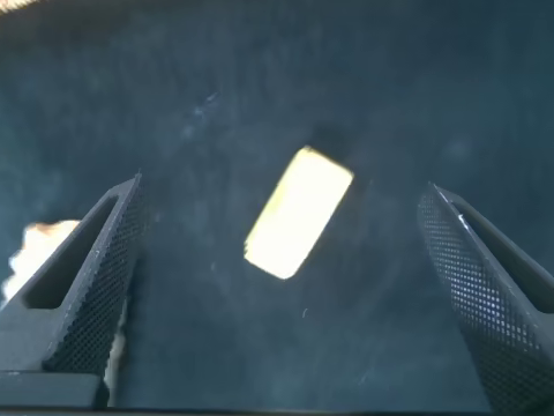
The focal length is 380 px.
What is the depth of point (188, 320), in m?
0.239
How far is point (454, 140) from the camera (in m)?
0.208
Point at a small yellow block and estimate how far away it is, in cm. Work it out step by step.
Location: (309, 191)
Edges: (263, 270), (328, 158)
Apparent size = √((328 − 263)² + (270 − 158)²) = 129 px
Actual size ≈ 6.7 cm
Distance = focal length × actual size / apparent size = 380 × 6.7 / 129 = 19.7 cm
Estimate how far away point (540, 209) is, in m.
0.210
